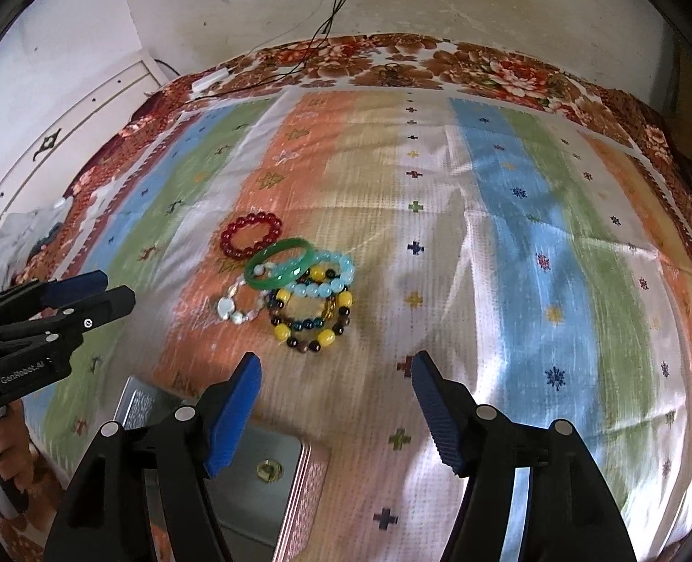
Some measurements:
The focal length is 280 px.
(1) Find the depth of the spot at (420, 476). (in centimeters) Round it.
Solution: Somewhere near 14 cm.
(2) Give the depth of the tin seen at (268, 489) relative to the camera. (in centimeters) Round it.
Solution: Its depth is about 10 cm.
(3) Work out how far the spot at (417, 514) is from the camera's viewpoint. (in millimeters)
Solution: That's 128 mm.
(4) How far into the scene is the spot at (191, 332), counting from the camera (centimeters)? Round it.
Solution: Somewhere near 24 cm.
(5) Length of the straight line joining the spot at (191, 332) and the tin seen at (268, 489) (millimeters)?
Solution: ~181 mm
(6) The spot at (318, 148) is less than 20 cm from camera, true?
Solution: No
